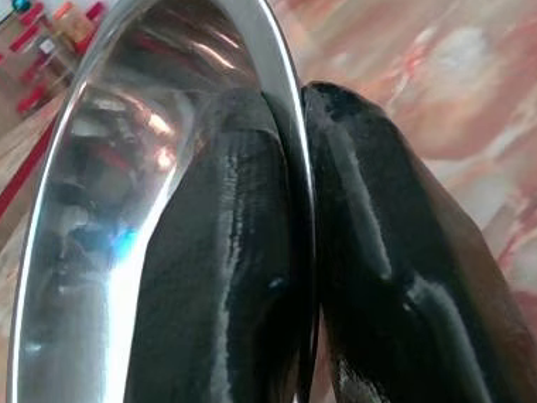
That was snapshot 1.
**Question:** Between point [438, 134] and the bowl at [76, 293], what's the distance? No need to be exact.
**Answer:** 15 cm.

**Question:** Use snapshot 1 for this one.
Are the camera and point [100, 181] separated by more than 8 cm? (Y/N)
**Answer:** Y.

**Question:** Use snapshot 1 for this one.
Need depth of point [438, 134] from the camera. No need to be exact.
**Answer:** 23 cm.

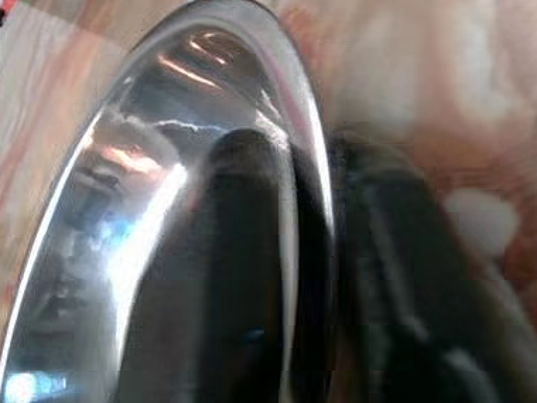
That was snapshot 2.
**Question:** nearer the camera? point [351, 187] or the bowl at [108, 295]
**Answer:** Point [351, 187].

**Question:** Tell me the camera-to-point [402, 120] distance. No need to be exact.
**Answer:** 13 cm.

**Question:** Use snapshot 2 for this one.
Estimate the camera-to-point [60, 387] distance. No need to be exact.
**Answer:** 20 cm.

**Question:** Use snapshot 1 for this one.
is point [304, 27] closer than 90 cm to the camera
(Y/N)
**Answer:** Y.

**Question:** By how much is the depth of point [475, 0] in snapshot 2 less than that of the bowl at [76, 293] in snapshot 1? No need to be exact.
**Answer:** 7 cm.

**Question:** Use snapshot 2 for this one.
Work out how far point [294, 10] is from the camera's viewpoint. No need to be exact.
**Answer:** 19 cm.

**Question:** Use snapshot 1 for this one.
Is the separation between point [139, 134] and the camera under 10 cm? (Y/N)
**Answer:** N.

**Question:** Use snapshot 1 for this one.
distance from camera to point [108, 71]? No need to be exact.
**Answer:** 18 cm.

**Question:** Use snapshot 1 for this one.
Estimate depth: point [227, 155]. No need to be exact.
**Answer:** 7 cm.

